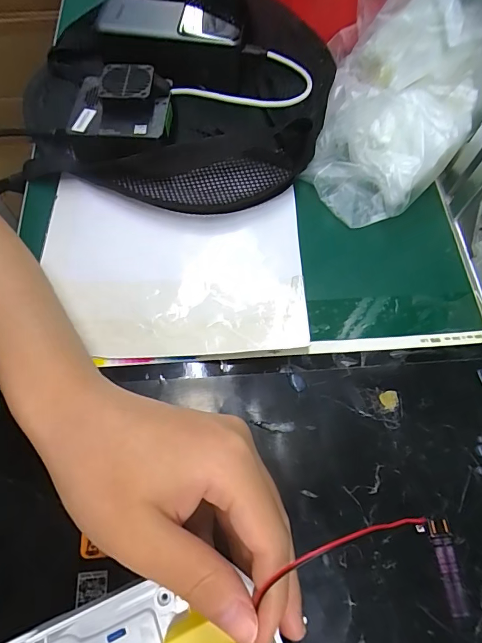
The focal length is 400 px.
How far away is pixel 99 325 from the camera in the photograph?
0.280 metres

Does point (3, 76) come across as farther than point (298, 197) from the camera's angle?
Yes

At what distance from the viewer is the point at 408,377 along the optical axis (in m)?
0.268

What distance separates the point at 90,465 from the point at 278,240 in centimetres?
20.9

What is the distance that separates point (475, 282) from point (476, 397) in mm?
91

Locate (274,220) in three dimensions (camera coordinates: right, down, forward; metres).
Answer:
(0.027, -0.080, 0.314)

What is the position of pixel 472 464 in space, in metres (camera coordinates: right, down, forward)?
(0.145, 0.089, 0.247)

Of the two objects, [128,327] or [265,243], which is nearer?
[128,327]

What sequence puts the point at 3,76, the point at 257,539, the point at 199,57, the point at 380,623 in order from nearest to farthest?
1. the point at 257,539
2. the point at 380,623
3. the point at 199,57
4. the point at 3,76

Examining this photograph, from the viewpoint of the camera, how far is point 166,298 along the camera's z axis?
28.9cm

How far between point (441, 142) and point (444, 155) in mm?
10

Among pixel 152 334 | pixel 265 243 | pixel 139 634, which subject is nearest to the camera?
pixel 139 634

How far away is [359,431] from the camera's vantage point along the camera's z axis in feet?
0.828

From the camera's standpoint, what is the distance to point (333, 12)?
396mm

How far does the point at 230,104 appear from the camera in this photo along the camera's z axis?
1.038 ft

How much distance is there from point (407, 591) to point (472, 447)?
0.094 metres

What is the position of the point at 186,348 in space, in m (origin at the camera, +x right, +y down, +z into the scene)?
(-0.037, 0.018, 0.266)

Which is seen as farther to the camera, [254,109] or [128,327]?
[254,109]

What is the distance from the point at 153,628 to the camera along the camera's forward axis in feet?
0.637

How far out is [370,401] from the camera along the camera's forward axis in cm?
25.8

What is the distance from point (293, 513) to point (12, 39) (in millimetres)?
826

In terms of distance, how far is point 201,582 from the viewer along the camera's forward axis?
0.153 meters

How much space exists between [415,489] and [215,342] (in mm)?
155
